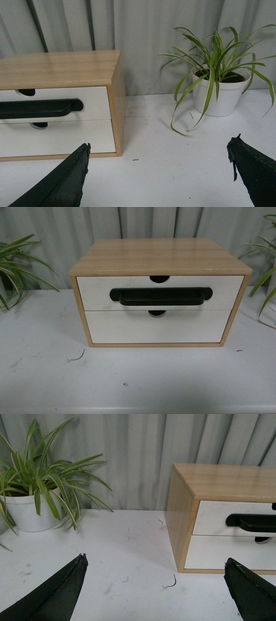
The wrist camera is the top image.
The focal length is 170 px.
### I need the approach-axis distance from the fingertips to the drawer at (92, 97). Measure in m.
0.231 m.

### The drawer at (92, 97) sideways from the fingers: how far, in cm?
Left by 10.0 cm.

